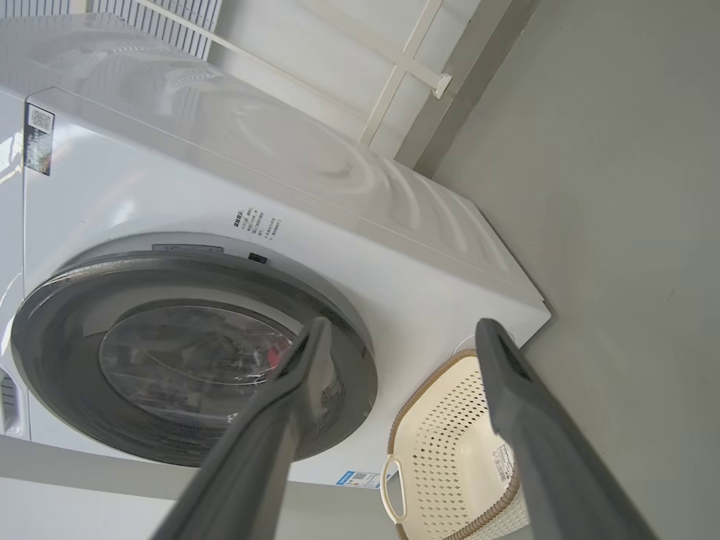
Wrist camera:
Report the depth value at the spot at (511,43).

Roughly 105.2 centimetres.

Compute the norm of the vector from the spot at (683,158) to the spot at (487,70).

74.7 centimetres

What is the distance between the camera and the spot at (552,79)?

About 83.0 centimetres.

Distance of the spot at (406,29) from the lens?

The depth is 123.0 centimetres.

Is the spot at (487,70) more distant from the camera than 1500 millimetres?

No

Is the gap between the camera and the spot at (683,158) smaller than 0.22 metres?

No

